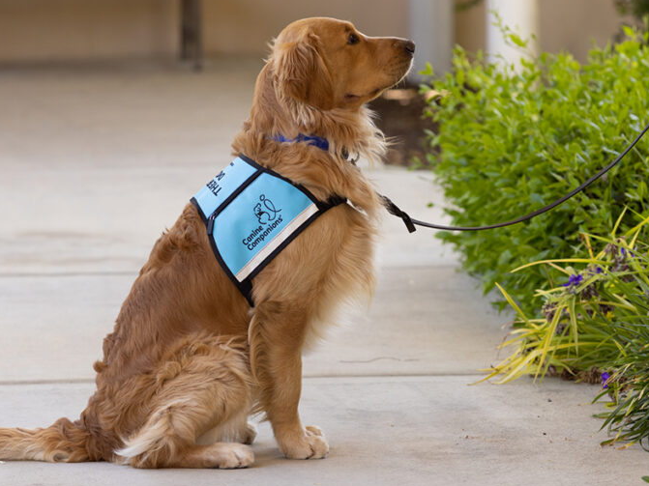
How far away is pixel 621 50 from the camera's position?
6807 mm

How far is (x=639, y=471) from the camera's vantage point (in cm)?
360

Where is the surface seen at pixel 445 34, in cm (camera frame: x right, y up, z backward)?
(162, 279, -1455)

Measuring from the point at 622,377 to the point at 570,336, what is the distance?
1.69ft

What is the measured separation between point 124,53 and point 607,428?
14.3 metres

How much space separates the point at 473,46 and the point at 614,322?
12.4 m

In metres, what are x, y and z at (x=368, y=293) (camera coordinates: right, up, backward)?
(0.16, -0.18, -3.81)

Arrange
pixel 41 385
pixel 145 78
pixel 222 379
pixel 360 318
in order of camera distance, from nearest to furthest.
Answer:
pixel 222 379
pixel 41 385
pixel 360 318
pixel 145 78

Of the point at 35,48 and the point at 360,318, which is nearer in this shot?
the point at 360,318

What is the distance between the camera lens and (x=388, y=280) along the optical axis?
6.52 metres

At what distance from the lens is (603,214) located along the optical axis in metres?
5.07

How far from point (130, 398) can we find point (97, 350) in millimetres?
1710

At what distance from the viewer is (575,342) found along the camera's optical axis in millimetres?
4452

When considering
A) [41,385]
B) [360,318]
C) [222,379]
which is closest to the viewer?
[222,379]

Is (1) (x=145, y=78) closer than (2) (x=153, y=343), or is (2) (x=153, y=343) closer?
(2) (x=153, y=343)

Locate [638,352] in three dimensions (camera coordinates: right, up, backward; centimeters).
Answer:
(113, -39, -391)

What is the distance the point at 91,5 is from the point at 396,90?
5608mm

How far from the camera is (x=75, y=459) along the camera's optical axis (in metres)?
3.70

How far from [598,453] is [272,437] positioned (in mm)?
1208

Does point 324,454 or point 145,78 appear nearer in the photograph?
point 324,454

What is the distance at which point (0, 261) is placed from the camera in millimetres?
6947

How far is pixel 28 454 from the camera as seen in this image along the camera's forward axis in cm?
370

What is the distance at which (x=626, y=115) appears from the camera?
5.60 m
